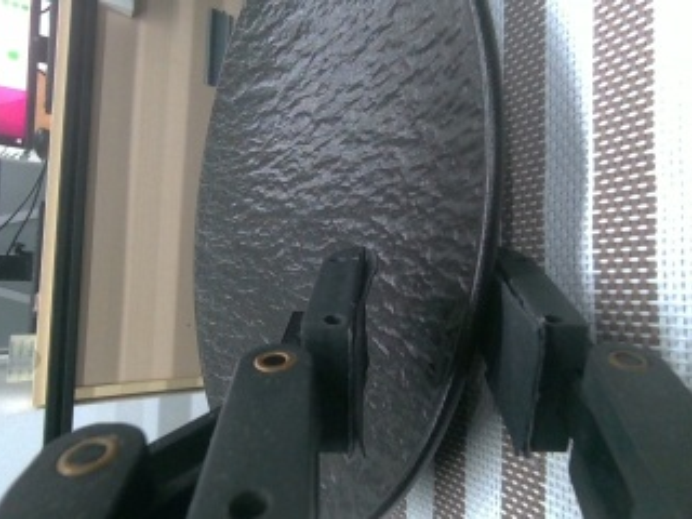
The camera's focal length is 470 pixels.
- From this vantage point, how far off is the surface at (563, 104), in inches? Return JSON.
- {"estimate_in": 3.7}
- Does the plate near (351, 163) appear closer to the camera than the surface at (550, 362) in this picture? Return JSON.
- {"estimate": false}
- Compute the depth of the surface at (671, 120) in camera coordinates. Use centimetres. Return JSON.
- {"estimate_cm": 7.5}
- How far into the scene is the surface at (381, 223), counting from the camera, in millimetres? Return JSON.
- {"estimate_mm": 122}
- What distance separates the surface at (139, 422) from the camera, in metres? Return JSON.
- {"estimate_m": 1.141}
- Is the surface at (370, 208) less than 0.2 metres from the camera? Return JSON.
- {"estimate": true}
